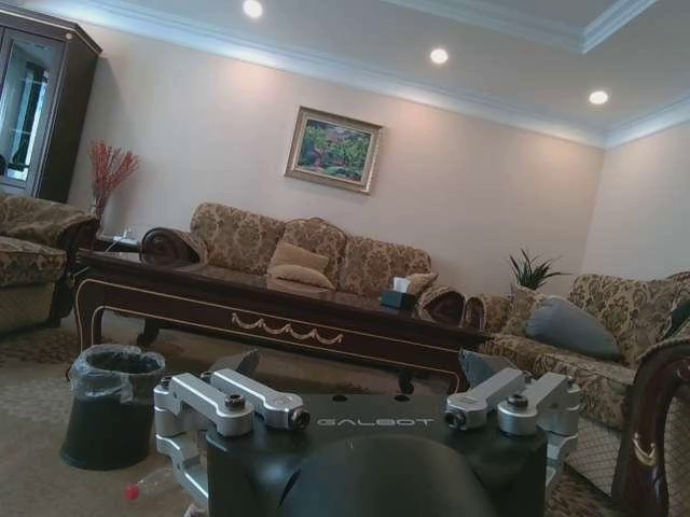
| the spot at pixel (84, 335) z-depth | 64.7 inches |
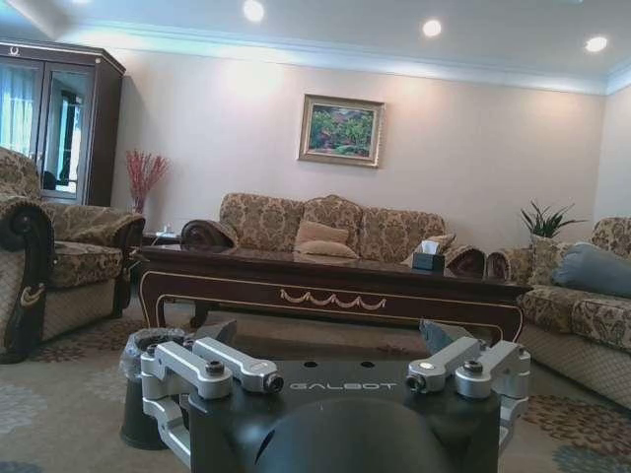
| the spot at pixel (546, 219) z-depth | 151.7 inches |
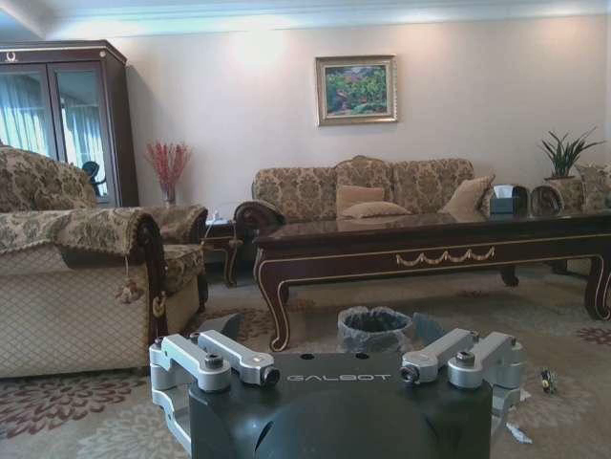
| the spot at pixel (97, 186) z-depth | 129.3 inches |
